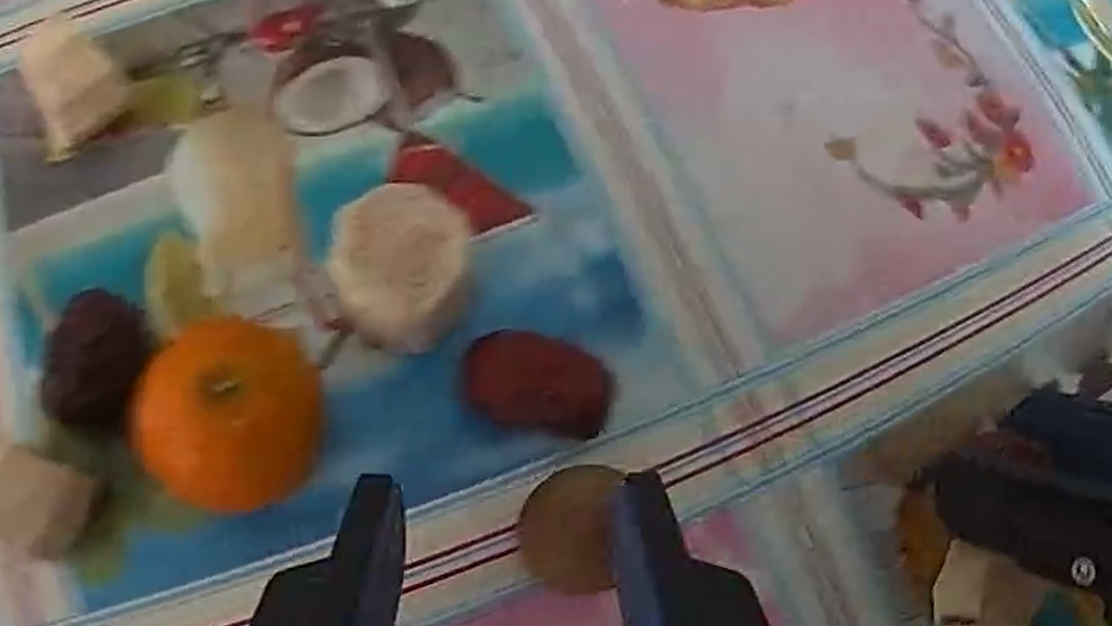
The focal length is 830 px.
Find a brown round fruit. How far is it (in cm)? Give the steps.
Pixel: (568, 514)
Endpoints: (562, 591), (572, 466)
Span in the image = √((572 - 562)² + (591 - 466)²) = 125 px
Physical span ≈ 2.2 cm
Distance = focal length × physical span / span in the image = 830 × 2.2 / 125 = 14.6 cm
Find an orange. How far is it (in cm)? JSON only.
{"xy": [230, 404], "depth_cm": 12.3}
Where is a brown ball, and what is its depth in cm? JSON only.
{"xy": [95, 356], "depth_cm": 13.7}
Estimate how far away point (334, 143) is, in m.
0.172
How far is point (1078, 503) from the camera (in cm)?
11.6
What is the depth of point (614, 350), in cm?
16.1
